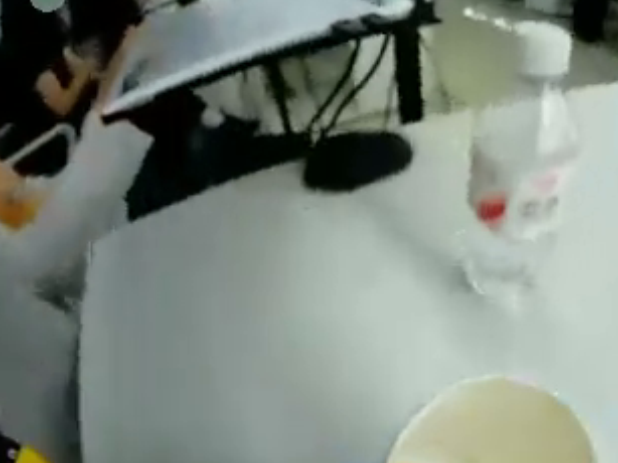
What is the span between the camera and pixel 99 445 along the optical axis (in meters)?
0.23

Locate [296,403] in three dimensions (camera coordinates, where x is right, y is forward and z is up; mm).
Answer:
(-9, 234, -99)

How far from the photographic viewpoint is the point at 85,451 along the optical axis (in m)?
0.23

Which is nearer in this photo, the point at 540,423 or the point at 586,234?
the point at 540,423

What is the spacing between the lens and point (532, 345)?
8.99 inches

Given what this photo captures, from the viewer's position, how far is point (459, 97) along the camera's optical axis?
199.0 cm

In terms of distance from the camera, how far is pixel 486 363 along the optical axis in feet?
0.75

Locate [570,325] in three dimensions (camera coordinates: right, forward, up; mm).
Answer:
(166, 231, -57)

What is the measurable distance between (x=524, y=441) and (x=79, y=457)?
0.28 metres

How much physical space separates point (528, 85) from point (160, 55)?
314 mm

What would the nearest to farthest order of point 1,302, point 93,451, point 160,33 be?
1. point 93,451
2. point 1,302
3. point 160,33

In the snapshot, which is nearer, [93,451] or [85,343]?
[93,451]

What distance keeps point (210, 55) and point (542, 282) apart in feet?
0.97

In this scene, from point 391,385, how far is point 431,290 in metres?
0.07

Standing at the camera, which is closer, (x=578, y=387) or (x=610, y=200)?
(x=578, y=387)

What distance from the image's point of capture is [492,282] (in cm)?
24.8

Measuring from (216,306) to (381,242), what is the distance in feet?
0.43

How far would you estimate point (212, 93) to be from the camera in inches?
66.22

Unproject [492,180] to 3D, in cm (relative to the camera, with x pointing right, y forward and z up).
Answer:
(9.2, 20.2, 2.8)

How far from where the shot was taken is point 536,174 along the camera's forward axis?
18.4cm

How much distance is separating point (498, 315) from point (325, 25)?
0.25 m

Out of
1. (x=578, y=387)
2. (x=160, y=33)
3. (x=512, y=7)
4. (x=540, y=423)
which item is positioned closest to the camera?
(x=540, y=423)

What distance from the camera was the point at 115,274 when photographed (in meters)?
0.35
